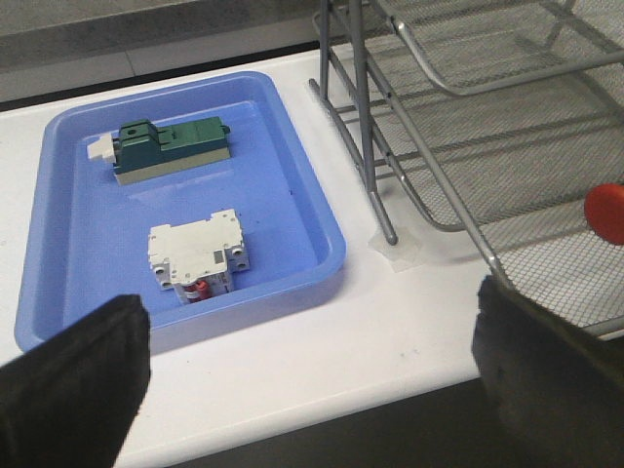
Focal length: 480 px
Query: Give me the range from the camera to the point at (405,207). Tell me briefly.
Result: The estimated depth of the point at (405,207) from the camera is 45.7cm.
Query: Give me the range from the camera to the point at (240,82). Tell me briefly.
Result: The estimated depth of the point at (240,82) from the camera is 57.8cm.
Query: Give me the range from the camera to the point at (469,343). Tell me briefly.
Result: The estimated depth of the point at (469,343) from the camera is 35.7cm.
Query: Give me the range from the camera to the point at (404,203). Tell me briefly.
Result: The estimated depth of the point at (404,203) from the camera is 46.1cm.
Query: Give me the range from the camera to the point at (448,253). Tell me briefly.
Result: The estimated depth of the point at (448,253) from the camera is 41.7cm.
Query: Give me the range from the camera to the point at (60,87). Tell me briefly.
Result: The estimated depth of the point at (60,87) from the camera is 62.1cm.
